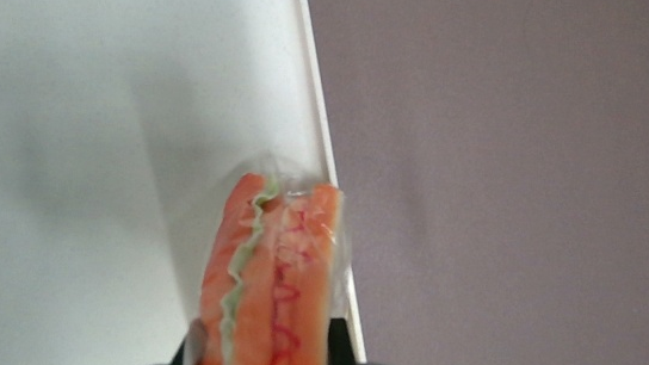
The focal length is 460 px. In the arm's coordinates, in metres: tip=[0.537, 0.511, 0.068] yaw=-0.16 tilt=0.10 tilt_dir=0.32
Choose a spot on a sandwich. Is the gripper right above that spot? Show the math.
Sandwich: pixel (270, 294)
Going straight down, the gripper lands at: (273, 338)
Offset right in the image ≈ -0.002 m
Offset up in the image ≈ 0.022 m
Image right, in the arm's axes = (cos(yaw), sin(yaw)) = (cos(-0.16), sin(-0.16)) = (0.987, -0.159)
Image up, in the arm's axes = (-sin(yaw), cos(yaw)) = (0.159, 0.987)
Move = offset right × image right + offset up × image up = -0.002 × (0.987, -0.159) + 0.022 × (0.159, 0.987) = (0.002, 0.022) m
Goal = tip + move = (0.537, 0.511) + (0.002, 0.022) = (0.539, 0.533) m
Length of the move = √(0.002² + 0.022²) = 0.022 m
Lined up (within 0.02 m)? 0.022 ≥ 0.02, so no
